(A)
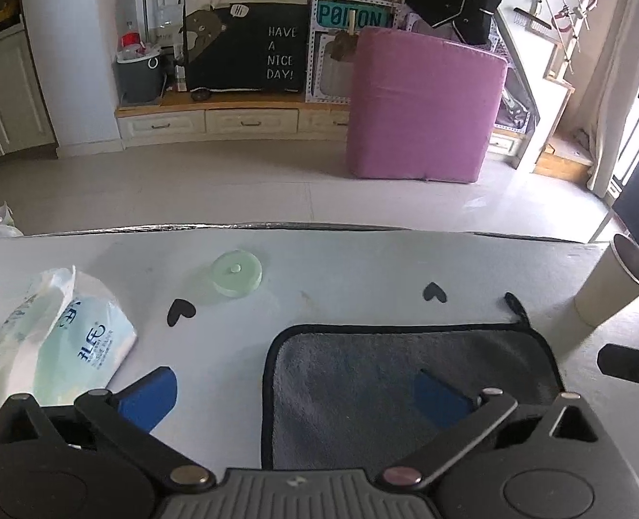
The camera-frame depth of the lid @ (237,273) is 0.34 m.
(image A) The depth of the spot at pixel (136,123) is 1.68 m.
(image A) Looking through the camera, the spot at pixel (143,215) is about 1.45 m away.
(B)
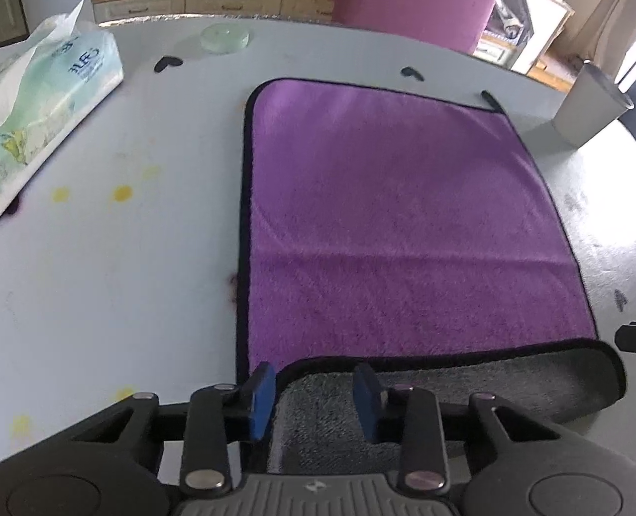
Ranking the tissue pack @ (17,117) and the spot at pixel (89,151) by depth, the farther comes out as the spot at pixel (89,151).
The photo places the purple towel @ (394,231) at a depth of 0.25 m.
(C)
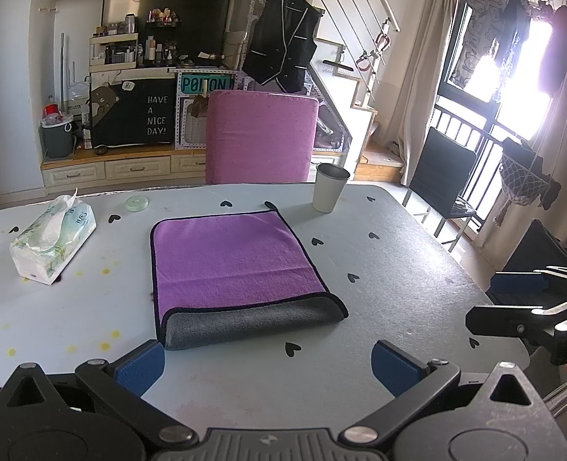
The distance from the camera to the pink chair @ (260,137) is 2.04 m.
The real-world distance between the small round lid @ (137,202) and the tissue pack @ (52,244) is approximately 0.25 m.
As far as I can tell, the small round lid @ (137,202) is 0.66 m from the camera.
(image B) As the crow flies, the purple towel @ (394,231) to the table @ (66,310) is 0.22 m.
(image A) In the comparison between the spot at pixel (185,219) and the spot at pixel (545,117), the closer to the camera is the spot at pixel (185,219).
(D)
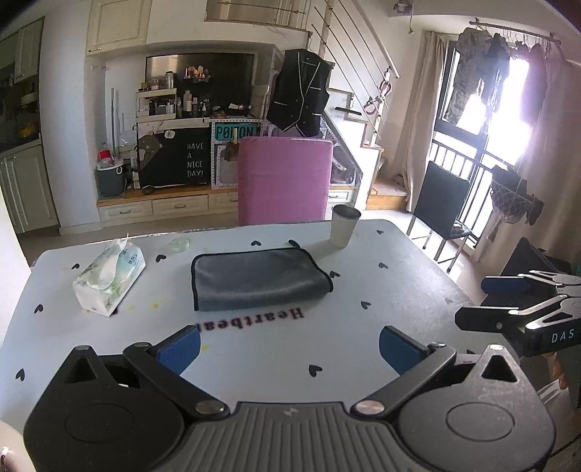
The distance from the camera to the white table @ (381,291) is 0.64 m.
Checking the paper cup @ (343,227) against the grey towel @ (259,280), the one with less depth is the grey towel.
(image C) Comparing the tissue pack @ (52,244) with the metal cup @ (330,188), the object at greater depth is the metal cup.
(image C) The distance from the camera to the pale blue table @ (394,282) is 0.61 m.
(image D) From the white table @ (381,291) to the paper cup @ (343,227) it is 0.20 m.
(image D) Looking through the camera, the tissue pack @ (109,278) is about 0.47 m away.
